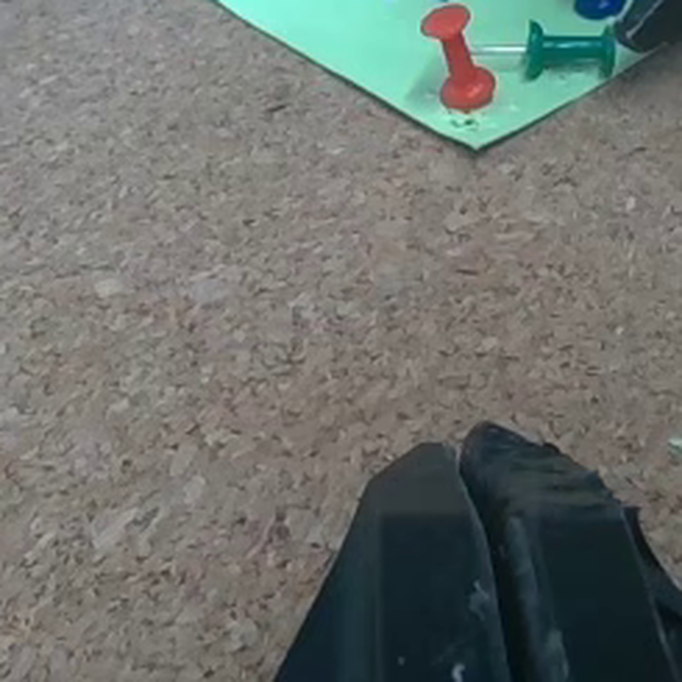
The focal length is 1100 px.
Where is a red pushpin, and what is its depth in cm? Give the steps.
Pixel: (466, 90)
Endpoints: (443, 5), (474, 110)
Span in the image = sqrt((474 - 443)**2 + (110 - 5)**2) = 109 px
Actual span ~ 1.5 cm
Depth = focal length * actual span / span in the image = 1100 * 1.5 / 109 = 15.1 cm
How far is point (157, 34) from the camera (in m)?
0.17
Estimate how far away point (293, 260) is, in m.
0.13
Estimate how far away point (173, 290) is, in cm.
13.1
